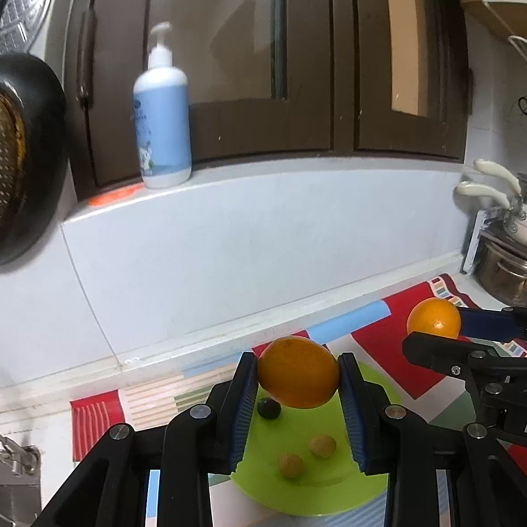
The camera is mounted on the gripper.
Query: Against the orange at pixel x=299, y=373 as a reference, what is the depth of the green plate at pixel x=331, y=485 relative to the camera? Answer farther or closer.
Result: farther
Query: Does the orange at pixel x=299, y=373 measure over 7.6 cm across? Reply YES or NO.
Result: NO.
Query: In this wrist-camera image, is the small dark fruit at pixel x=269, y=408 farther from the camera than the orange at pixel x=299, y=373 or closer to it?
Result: farther
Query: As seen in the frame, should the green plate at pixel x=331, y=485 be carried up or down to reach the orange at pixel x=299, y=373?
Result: up
